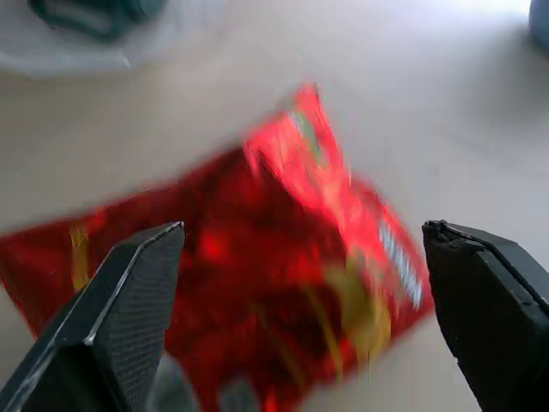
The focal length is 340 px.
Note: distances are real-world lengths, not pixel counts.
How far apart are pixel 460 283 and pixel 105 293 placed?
77 mm

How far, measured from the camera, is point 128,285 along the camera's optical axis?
6.5 cm

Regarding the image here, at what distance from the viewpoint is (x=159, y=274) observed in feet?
0.267

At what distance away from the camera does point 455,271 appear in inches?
3.20

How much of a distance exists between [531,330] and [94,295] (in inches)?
3.11

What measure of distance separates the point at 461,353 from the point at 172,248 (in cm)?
7.6

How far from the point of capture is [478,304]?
0.072 metres

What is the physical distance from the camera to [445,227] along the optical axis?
91mm

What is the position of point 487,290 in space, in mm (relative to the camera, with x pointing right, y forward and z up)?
(45, 69, -17)

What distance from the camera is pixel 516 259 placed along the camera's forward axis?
0.068m

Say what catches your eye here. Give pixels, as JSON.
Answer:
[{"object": "shiny red snack packet", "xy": [275, 299]}]

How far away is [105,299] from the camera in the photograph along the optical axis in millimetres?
61

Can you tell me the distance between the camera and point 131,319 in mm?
66

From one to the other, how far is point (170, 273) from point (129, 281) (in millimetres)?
24

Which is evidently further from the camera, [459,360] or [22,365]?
[459,360]

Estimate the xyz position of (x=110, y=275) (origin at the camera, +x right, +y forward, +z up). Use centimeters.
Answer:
(-3.1, 6.6, -1.4)
